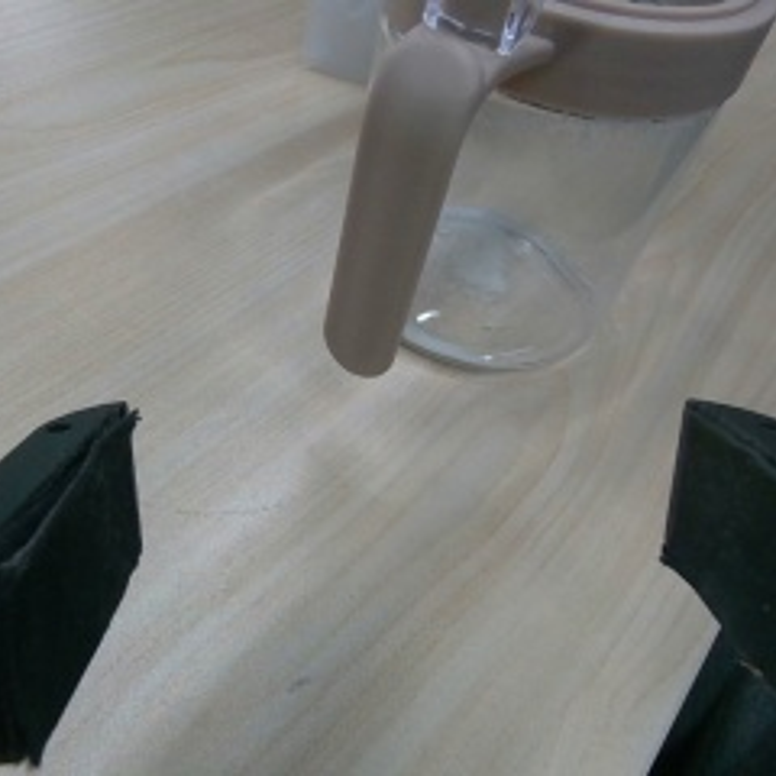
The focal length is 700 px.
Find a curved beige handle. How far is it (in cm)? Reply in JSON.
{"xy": [438, 75], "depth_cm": 11.3}
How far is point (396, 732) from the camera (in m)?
0.13
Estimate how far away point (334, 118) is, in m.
0.27
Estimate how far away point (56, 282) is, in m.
0.19
